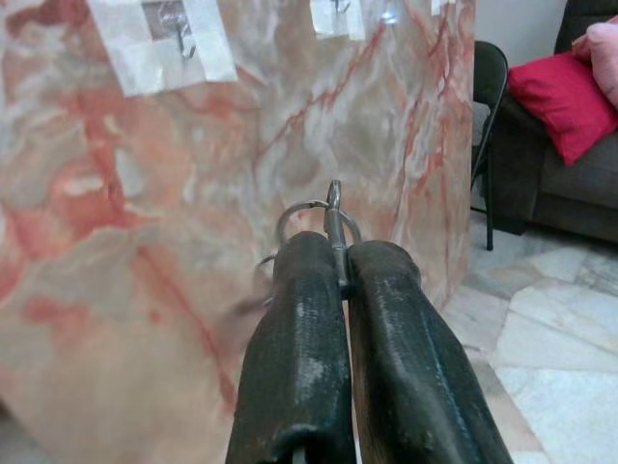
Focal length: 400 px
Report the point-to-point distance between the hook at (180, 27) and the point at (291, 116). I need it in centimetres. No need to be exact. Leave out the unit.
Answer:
14
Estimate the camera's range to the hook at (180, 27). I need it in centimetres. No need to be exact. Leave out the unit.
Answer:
28
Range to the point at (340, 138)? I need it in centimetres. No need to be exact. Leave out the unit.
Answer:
46
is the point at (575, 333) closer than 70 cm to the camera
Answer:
No
